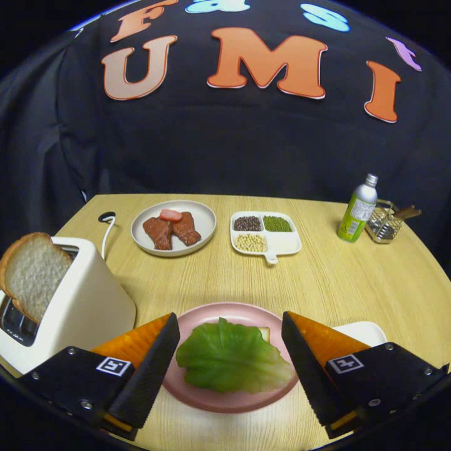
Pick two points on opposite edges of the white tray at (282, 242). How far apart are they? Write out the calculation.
Actual span: about 16.4 cm
Edges: (230, 237), (299, 237)
Apparent span = 299 - 230 = 69 px
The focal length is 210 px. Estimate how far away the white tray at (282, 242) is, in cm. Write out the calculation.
Distance = focal length * actual span / apparent span = 210 * 16.4 / 69 = 49.9 cm
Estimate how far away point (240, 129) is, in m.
0.59
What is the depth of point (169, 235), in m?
0.43
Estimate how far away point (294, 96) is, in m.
0.48
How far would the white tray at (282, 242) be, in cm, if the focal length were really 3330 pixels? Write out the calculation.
Distance = focal length * actual span / apparent span = 3330 * 16.4 / 69 = 791.5 cm
